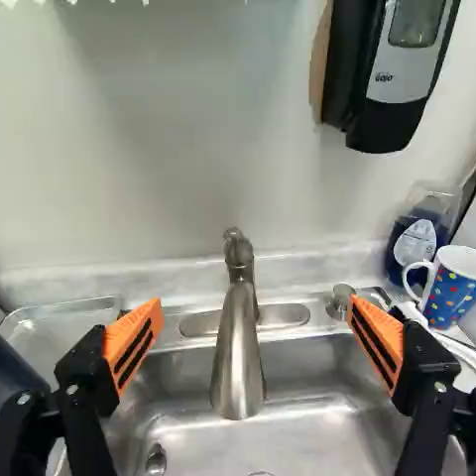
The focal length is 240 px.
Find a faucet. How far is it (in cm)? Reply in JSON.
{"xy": [238, 389], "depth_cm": 20.5}
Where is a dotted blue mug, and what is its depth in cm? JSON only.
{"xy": [463, 272], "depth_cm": 38.9}
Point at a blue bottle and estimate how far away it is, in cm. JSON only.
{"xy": [423, 228], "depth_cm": 41.8}
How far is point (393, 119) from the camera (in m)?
0.29
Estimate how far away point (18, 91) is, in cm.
31.8
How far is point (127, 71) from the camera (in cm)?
31.9
